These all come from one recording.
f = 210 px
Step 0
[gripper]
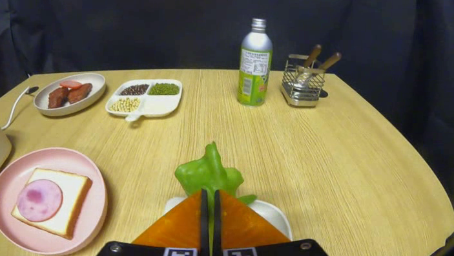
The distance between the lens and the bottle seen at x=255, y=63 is 0.39 m.
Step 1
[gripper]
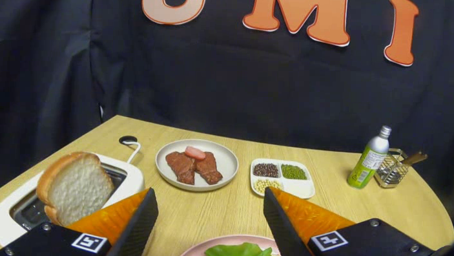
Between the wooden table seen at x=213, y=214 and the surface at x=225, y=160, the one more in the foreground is the wooden table seen at x=213, y=214.
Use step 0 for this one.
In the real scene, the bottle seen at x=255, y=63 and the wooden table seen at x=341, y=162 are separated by 0.26 m, point to point.
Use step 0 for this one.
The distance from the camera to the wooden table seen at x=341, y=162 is 0.31 m.
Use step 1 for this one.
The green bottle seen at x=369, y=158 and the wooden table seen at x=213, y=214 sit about 0.41 m from each other.
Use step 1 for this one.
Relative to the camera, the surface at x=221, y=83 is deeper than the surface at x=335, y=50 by 0.15 m.
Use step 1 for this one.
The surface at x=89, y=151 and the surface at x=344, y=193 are 0.70 m apart.
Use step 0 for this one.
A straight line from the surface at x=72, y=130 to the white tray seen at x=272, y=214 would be 0.41 m long.
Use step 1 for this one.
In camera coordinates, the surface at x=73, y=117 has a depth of 0.78 m.
